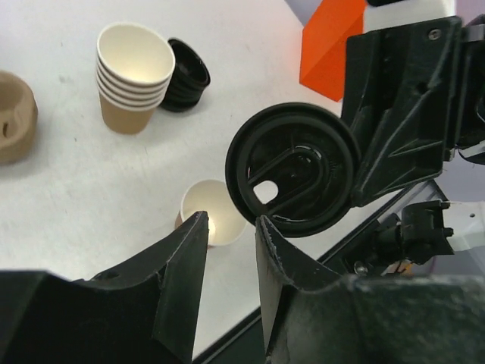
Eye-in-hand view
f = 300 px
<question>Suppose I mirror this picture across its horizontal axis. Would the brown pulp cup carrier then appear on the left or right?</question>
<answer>left</answer>
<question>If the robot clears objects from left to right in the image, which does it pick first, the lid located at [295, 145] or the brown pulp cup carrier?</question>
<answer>the brown pulp cup carrier</answer>
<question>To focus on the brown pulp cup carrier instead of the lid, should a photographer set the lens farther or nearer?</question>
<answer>farther</answer>
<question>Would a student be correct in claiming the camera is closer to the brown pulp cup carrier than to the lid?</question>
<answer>no</answer>
